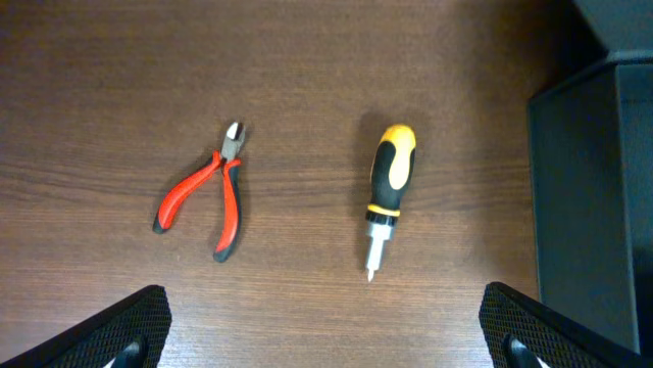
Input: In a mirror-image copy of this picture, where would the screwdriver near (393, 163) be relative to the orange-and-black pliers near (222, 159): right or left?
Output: Left.
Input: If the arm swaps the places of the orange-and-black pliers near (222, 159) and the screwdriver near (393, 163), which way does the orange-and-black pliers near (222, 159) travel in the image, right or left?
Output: Right.
